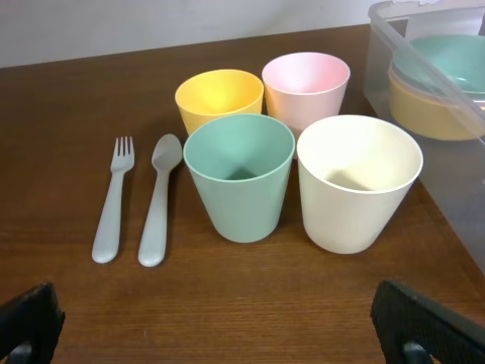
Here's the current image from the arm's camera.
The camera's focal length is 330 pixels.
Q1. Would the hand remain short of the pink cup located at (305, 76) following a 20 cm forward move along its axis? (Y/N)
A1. Y.

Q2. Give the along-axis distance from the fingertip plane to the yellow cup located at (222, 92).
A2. 25.5 cm.

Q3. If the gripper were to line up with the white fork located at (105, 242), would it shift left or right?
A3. Left.

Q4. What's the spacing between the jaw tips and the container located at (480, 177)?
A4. 21.0 cm.

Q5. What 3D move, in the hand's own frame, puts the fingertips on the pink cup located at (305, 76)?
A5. 8.3 cm to the right, then 2.5 cm up, then 26.3 cm forward.

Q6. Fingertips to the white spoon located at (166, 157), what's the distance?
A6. 27.0 cm.

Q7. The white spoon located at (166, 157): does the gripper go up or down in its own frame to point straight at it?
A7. Down.

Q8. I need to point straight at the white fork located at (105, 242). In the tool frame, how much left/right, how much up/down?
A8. 9.9 cm to the left, then 9.9 cm down.

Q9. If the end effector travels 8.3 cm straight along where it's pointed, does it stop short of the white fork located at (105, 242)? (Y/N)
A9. Y.

